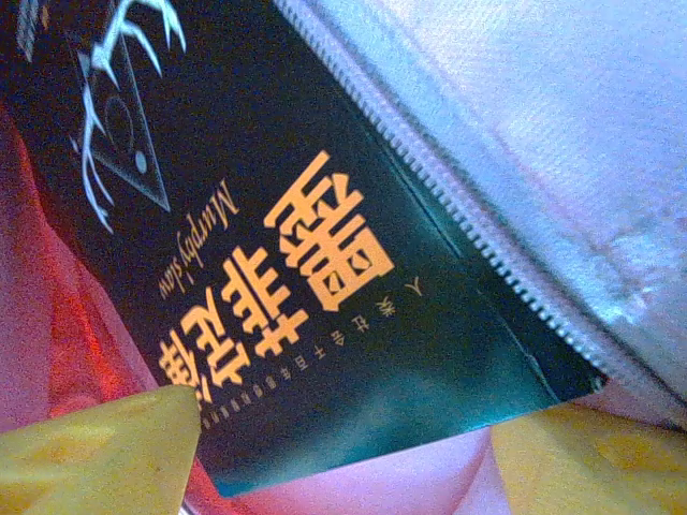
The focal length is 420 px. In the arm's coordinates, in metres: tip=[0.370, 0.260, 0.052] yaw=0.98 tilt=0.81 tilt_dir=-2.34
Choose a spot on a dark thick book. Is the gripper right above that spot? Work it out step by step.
Dark thick book: pixel (287, 274)
Spot straight below the gripper: (348, 407)
Error right in the picture ≈ -0.016 m
Error up in the picture ≈ 0.029 m
Picture right, in the arm's axes = (cos(yaw), sin(yaw)) = (cos(0.98), sin(0.98)) = (0.557, 0.830)
Picture up, in the arm's axes = (-sin(yaw), cos(yaw)) = (-0.830, 0.557)
Move = error right × picture right + error up × picture up = -0.016 × (0.557, 0.830) + 0.029 × (-0.830, 0.557) = (-0.033, 0.003) m
New position = tip + move = (0.370, 0.260) + (-0.033, 0.003) = (0.337, 0.263) m
Distance to move = √((-0.033)² + 0.003²) = 0.033 m
Lined up (within 0.02 m)? 0.033 ≥ 0.02, so no
